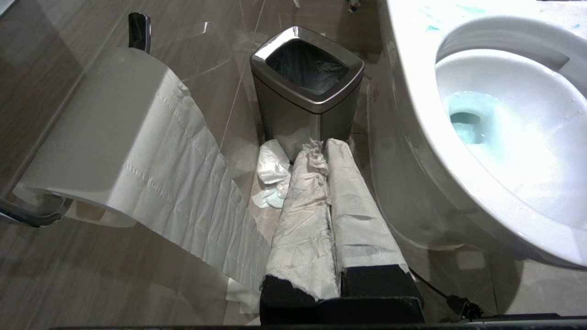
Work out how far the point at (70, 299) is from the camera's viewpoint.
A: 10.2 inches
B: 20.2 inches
A
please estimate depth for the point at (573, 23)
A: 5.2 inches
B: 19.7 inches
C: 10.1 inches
B
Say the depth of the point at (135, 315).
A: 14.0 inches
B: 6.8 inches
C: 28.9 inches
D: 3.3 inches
A
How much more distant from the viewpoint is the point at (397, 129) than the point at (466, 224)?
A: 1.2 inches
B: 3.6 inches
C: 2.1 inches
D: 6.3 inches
B
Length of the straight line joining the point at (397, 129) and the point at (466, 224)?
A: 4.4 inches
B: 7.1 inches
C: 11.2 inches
B
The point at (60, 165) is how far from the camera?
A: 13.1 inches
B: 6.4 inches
B
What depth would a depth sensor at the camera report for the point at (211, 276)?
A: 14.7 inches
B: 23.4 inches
B
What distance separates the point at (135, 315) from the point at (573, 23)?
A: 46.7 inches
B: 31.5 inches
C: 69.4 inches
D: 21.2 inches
B
